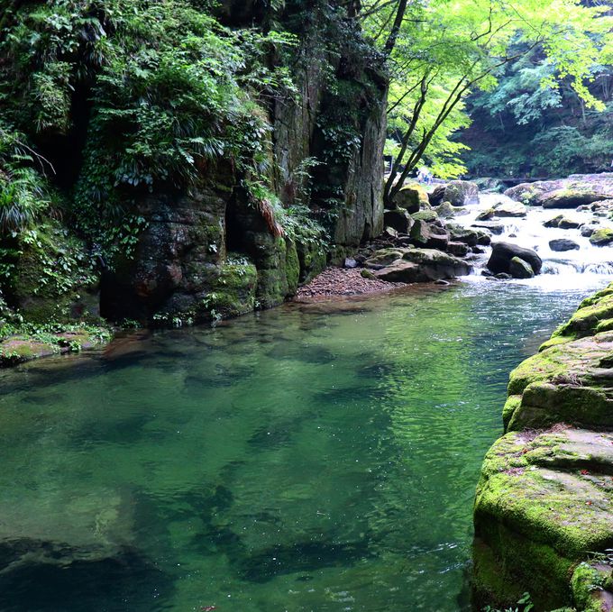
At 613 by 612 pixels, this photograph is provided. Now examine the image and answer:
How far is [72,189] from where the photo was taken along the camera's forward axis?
10.6 meters

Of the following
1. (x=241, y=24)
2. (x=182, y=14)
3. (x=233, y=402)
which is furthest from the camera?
(x=241, y=24)

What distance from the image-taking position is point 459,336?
9.77m

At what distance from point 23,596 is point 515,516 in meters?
2.84

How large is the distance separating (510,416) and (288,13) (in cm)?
1463

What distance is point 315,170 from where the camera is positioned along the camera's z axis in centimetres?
1719

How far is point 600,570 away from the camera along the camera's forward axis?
7.40 ft

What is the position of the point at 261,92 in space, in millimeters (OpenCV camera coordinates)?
(-1145, -5484, 14203)

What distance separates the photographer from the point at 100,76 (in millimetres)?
9906

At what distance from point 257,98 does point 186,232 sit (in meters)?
4.97

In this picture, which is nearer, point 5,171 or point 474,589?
point 474,589

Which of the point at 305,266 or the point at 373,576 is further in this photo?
the point at 305,266

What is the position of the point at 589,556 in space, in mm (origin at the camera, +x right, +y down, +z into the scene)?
(1201, 1065, 2352)

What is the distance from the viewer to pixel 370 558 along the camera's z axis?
11.7 ft

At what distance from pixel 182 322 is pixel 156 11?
6497mm

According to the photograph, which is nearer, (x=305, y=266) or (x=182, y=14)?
(x=182, y=14)

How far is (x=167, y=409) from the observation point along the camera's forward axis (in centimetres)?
641

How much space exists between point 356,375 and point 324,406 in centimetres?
127

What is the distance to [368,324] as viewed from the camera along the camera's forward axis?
36.1 feet

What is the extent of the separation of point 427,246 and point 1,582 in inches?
693

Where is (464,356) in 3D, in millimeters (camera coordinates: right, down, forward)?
(2406, 768, 8414)

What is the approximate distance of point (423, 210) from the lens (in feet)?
83.3

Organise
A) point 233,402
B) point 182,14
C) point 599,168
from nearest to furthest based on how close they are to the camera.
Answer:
point 233,402 → point 182,14 → point 599,168
